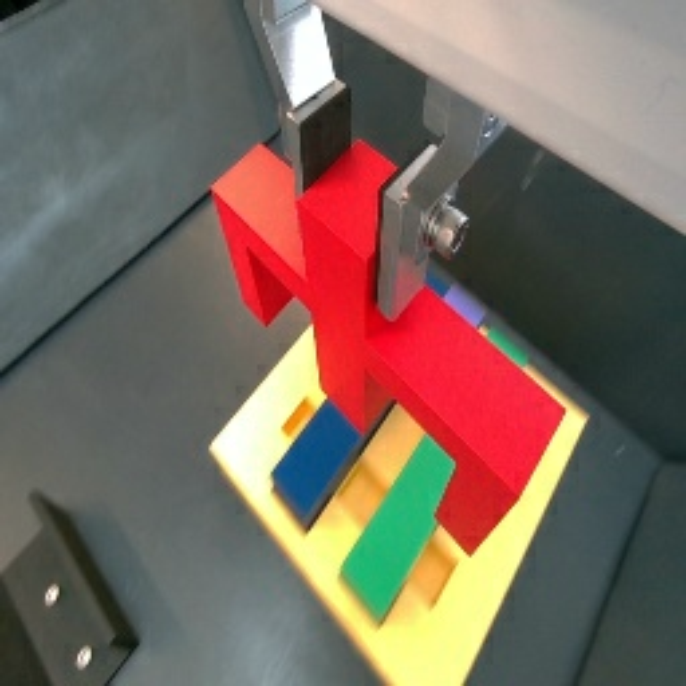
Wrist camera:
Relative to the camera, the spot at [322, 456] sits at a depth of 32 cm.
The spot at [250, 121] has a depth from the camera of 56 cm.
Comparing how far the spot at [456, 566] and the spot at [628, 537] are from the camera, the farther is the spot at [628, 537].
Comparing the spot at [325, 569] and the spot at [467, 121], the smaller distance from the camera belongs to the spot at [467, 121].
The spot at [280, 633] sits 34 cm from the camera.
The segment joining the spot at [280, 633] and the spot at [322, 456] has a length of 12 cm.
